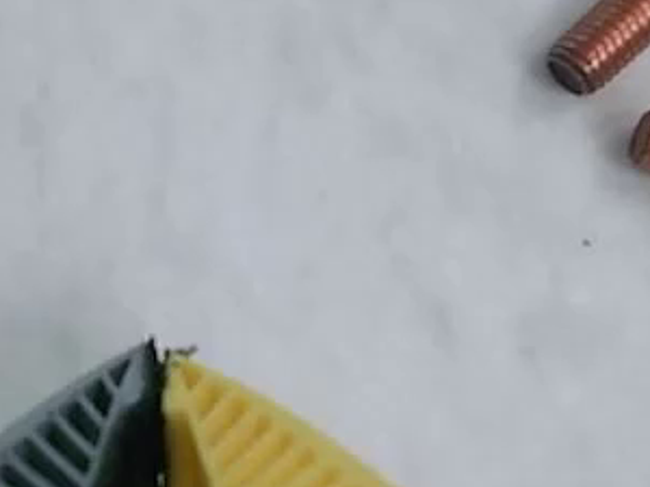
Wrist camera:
Prompt: How far is the spot at (289,273) from me, looking through this camera (cm)? No need to be exact.
Response: 16 centimeters

Prompt: Find the distance between the spot at (302,483) and the camera. Use cm. No need to be exact.
Response: 11 centimeters

Prompt: In this picture, how far from the camera is the spot at (102,340) (cm)? No need to be exact.
Response: 16 centimeters

Prompt: Could you estimate how far the spot at (475,128) is from the camera (cm)? No need to be exact.
Response: 16 centimeters

Prompt: What is the depth value of the spot at (592,282) (cm)? No need to be exact.
Response: 16 centimeters

